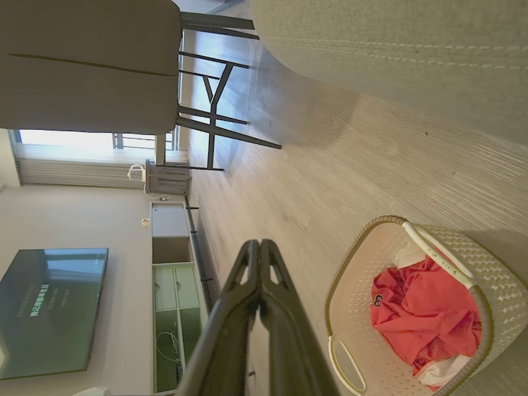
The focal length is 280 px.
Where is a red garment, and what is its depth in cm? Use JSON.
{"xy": [424, 309], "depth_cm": 43.4}
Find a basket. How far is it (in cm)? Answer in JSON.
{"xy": [374, 373], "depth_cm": 49.1}
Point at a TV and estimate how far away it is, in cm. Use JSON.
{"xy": [33, 331], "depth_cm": 176.9}
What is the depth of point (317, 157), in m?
0.90
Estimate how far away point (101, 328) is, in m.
1.95
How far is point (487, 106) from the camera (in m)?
0.17
